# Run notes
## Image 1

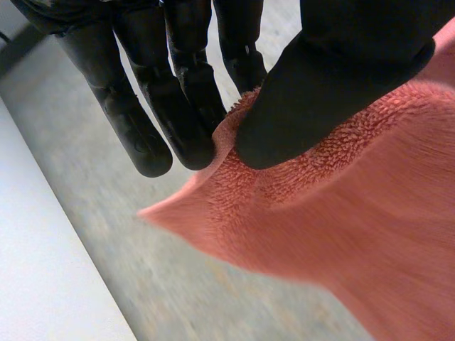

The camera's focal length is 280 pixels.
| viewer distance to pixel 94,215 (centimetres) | 71.4 |
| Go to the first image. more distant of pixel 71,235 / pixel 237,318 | pixel 71,235 |
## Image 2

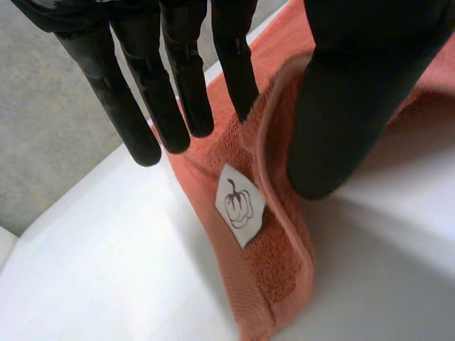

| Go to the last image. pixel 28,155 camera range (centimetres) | 56.7 |
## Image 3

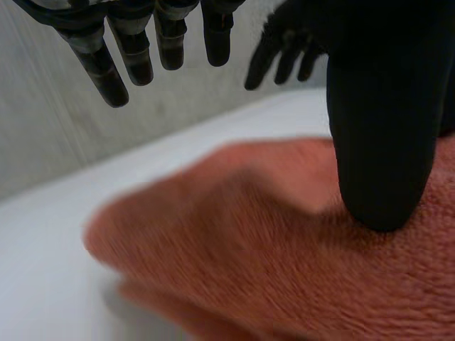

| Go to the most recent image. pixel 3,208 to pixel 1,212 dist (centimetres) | 2.3 |
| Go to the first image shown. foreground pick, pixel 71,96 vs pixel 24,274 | pixel 24,274 |
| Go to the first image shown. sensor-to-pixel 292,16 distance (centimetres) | 66.4 |
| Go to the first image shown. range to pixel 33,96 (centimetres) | 91.5 |
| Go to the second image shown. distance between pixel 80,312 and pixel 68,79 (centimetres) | 48.4 |
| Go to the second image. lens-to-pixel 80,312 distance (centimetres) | 24.8 |
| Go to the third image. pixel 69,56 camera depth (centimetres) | 56.7 |
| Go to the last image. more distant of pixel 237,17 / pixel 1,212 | pixel 237,17 |
